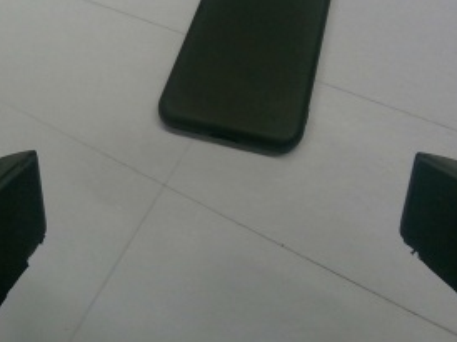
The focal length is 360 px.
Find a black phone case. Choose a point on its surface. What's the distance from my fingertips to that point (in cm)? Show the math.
Where the fingertips would meet: at (216, 165), depth: about 11.2 cm
Black phone case: at (236, 95), depth: about 19.5 cm
Ahead = object depth - fingertip depth = 19.5 - 11.2 = 8.3 cm
Right of the fingertips: about 1.7 cm
Down from the fingertips: about -3.3 cm
Total distance = sqrt(ahead^2 + right^2 + down^2) = sqrt(8.3^2 + 1.7^2 + (-3.3)^2) = 9.1 cm
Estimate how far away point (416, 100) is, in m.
0.19
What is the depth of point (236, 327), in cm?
15.5
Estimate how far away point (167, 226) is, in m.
0.18
